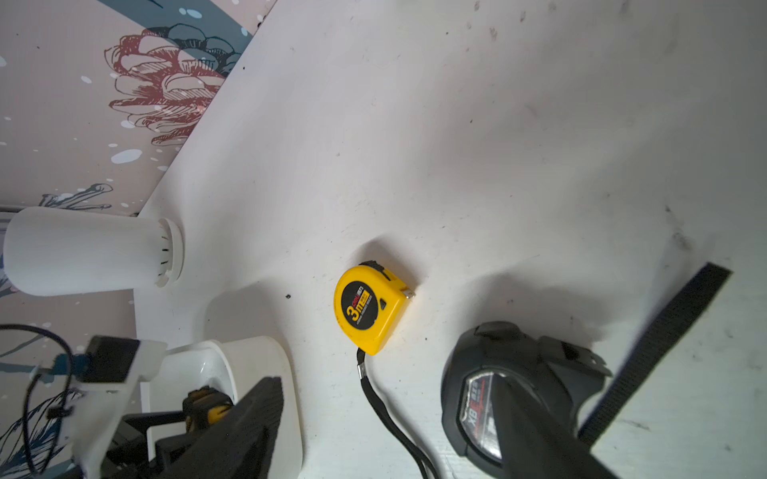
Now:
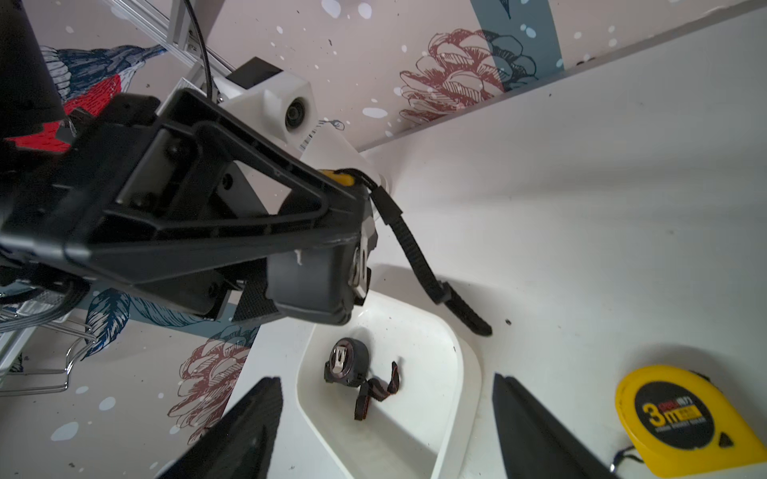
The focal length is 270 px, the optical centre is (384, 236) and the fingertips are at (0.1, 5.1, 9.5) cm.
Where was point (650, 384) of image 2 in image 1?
[345, 290]
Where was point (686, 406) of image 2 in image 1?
[362, 294]
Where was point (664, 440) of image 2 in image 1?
[361, 327]
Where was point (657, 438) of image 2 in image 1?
[359, 329]
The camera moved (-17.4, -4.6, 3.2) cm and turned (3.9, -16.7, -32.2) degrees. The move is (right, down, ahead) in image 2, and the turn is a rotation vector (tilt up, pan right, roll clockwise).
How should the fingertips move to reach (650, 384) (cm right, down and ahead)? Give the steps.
Match in image 1: (345, 290)
Lens distortion: small
Without the rotation = (345, 290) rotated by (-3.9, 16.7, 32.2) degrees = (392, 300)
Shift in x = 392 − 650 = -258 px
Pixels from centre = 392 − 384 = 8 px
Depth = (focal length × move right − pixels from centre × move ahead) / shift = (270 × (-17.4) − 8 × 3.2) / (-258) = (-4698 − 25.6) / (-258) = -4723.6 / (-258) = 18.3 cm
Right of the camera ≈ 18.2 cm
Down from the camera ≈ 9.4 cm
From the fingertips = (right, down, depth) − fingertips = (18.2, 9.4, 18.3) − (0.1, 5.1, 9.5) = (18.1, 4.3, 8.8) cm
If I closed now, would that point be between the fingertips? no
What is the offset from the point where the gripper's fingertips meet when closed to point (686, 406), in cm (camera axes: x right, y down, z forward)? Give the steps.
Match in image 1: (362, 294)
Lens distortion: small
Without the rotation = (362, 294) rotated by (-3.9, 16.7, 32.2) degrees = (404, 313)
Shift in x = 404 − 686 = -282 px
Pixels from centre = 404 − 384 = 20 px
Depth = (focal length × move right − pixels from centre × move ahead) / shift = (270 × (-17.4) − 20 × 3.2) / (-282) = (-4698 − 64) / (-282) = -4762 / (-282) = 16.9 cm
Right of the camera ≈ 19.0 cm
Down from the camera ≈ 10.0 cm
From the fingertips = (right, down, depth) − fingertips = (19.0, 10.0, 16.9) − (0.1, 5.1, 9.5) = (18.9, 4.9, 7.4) cm
If I closed now, would that point be between the fingertips? no
